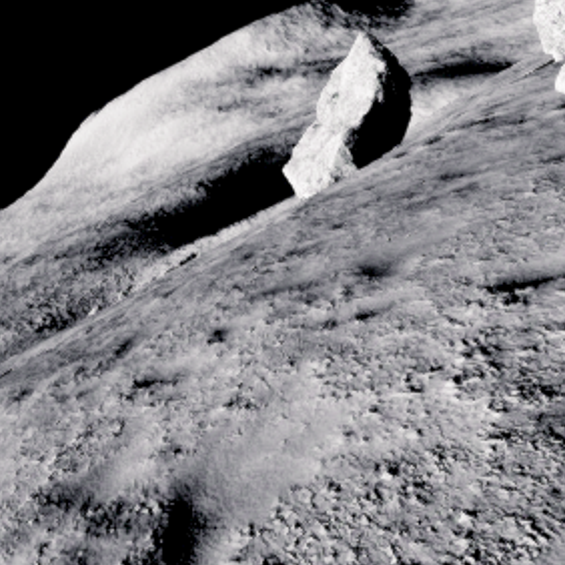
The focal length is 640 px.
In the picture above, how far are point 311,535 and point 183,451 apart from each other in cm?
196

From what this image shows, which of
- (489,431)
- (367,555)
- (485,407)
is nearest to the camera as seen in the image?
(367,555)

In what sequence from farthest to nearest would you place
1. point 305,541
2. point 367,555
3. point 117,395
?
point 117,395, point 305,541, point 367,555

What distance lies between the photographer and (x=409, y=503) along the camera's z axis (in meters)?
3.09

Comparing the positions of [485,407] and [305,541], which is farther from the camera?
[485,407]

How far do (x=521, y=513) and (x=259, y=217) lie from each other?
2771 inches

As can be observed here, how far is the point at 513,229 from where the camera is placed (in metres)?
6.39

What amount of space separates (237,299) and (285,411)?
4.33 metres

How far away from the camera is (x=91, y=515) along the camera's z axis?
4.55 metres

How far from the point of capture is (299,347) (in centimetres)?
592

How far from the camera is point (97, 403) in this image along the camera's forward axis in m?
7.29

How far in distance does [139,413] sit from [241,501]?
272cm

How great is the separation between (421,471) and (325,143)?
98.3 feet

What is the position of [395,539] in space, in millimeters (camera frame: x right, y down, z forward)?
(522, 1203, 2880)

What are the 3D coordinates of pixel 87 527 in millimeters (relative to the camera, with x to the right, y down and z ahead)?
(-1427, 1795, 4380)

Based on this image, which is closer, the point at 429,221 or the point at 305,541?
the point at 305,541

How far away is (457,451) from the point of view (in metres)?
3.34

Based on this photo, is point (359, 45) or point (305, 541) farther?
point (359, 45)

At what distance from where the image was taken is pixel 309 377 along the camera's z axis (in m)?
5.15

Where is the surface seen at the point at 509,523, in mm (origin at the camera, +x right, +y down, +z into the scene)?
(961, 1037, 2683)

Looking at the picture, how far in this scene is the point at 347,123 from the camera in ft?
102

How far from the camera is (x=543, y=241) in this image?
18.7ft

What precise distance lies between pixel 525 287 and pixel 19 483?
4878 millimetres
